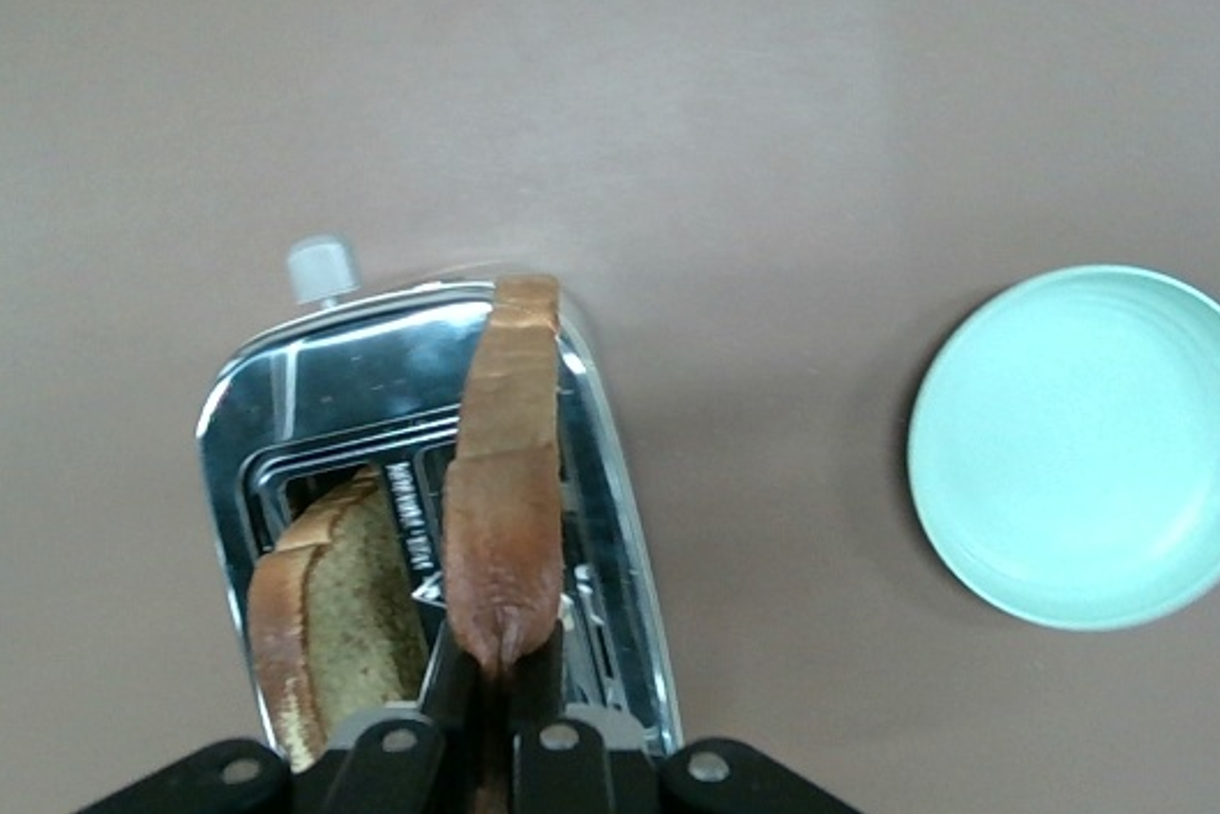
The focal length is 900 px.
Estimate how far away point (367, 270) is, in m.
0.50
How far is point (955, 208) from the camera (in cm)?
48.7
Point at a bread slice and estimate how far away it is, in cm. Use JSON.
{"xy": [335, 632], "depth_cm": 30.3}
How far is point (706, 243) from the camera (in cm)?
49.2
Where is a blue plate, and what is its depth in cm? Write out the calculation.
Pixel: (1094, 441)
Endpoints: (1095, 268), (1095, 628)
Apparent span = 628 - 268 = 360 px
Physical span: about 19.9 cm
Distance from the camera = focal length * physical span / apparent span = 900 * 19.9 / 360 = 49.8 cm
